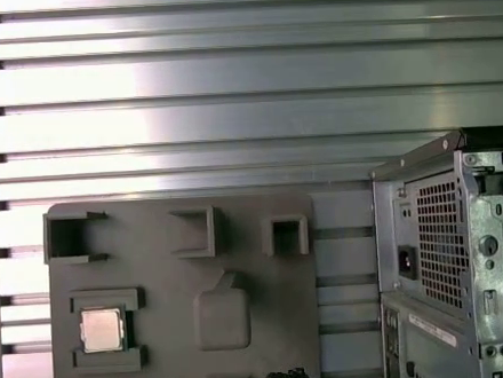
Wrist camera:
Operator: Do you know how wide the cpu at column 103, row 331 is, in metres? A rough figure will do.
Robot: Looks like 0.03 m.
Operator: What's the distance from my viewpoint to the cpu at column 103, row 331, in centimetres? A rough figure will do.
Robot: That's 36 cm.
